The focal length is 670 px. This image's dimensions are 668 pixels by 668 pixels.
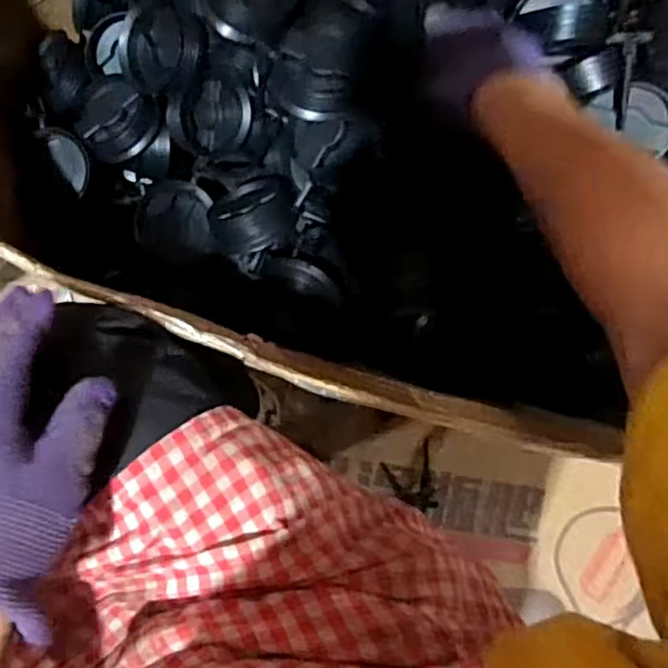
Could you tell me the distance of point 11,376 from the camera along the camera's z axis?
11.17 inches

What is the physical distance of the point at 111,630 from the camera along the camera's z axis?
40.2 centimetres

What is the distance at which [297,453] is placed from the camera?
422 mm

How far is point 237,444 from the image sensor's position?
0.388 metres

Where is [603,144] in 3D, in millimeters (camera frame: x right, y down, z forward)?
(124, -95, 367)

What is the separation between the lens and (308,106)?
0.500 metres

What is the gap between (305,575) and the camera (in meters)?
0.370

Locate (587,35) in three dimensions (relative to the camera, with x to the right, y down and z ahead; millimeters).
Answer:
(189, -240, 584)

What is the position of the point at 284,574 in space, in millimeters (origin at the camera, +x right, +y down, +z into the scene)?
(-32, 127, 367)

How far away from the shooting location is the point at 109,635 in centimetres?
40.2

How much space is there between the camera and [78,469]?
291 millimetres

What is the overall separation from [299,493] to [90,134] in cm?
36.2

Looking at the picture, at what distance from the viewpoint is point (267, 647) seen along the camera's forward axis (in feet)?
1.164
